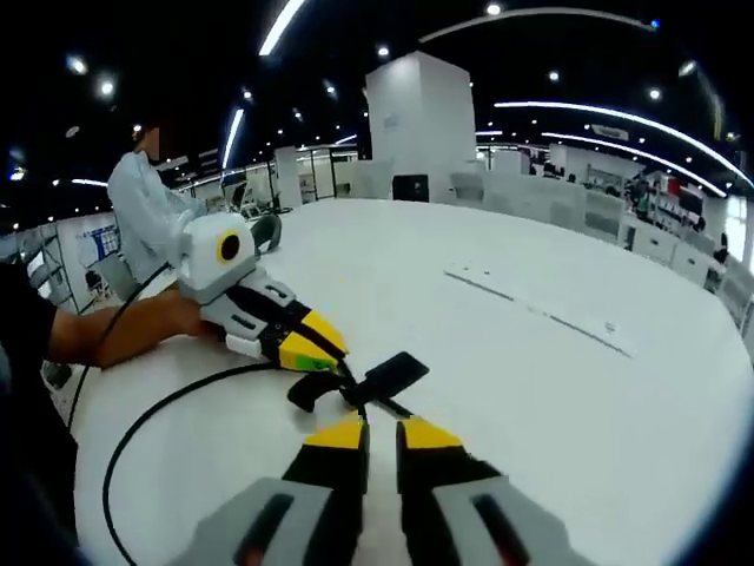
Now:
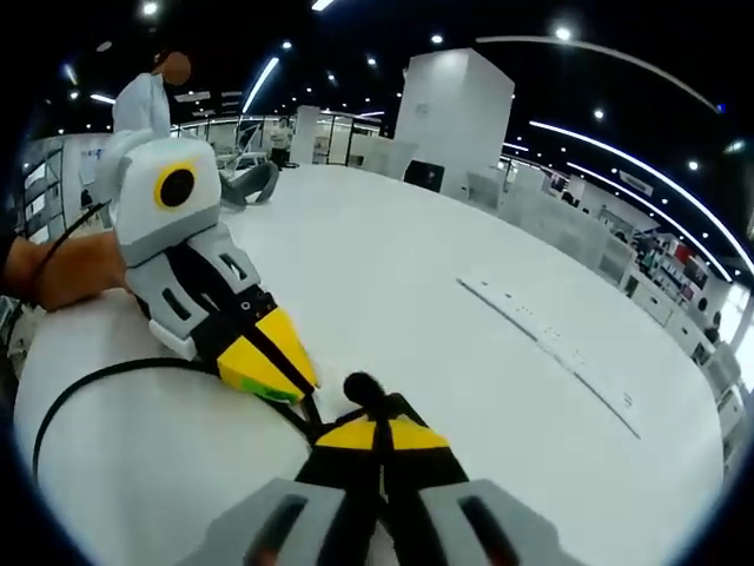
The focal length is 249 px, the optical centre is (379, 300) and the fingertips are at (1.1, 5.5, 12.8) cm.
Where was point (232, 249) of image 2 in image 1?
[272, 281]
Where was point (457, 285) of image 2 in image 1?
[445, 276]
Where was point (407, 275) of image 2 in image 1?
[403, 276]
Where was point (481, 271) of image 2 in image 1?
[464, 260]
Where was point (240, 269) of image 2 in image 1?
[281, 292]
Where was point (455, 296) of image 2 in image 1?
[443, 283]
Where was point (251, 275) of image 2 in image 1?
[289, 294]
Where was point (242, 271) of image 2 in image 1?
[282, 294]
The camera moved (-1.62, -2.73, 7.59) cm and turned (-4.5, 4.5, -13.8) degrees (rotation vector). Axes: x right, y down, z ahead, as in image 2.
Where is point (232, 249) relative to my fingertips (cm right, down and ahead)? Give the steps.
Same point in image 1: (272, 281)
Lens distortion: too large to triangulate
Depth ≈ 14.0 cm
Right of the camera ≈ -9.6 cm
Down from the camera ≈ -3.3 cm
Offset = (right, down, depth) - fingertips = (-9.6, -3.3, 14.0) - (1.1, 5.5, 12.8) = (-10.7, -8.8, 1.2) cm
Between the fingers? no
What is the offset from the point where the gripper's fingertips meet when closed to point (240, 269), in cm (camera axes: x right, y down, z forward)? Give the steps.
Same point in image 1: (281, 292)
Lens distortion: too large to triangulate
Depth ≈ 13.5 cm
Right of the camera ≈ -8.5 cm
Down from the camera ≈ -1.9 cm
Offset = (right, down, depth) - fingertips = (-8.5, -1.9, 13.5) - (1.1, 5.5, 12.8) = (-9.6, -7.4, 0.7) cm
Between the fingers? no
